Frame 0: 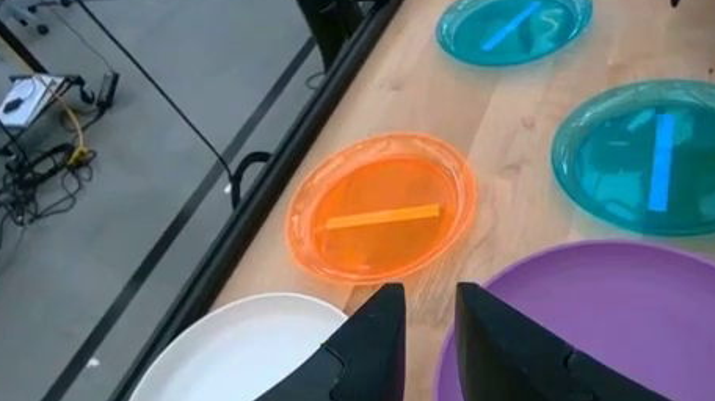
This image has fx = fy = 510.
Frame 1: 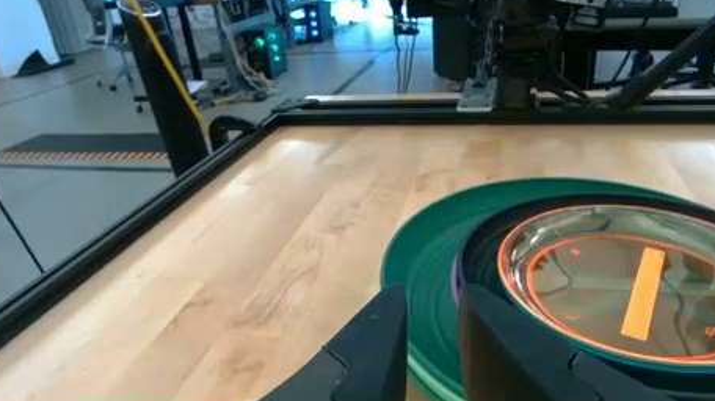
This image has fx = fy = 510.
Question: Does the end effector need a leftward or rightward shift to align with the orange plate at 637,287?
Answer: right

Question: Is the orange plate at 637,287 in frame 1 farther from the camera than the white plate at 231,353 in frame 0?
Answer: no

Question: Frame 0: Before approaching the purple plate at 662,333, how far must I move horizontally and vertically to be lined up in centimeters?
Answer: right: 15, then down: 10

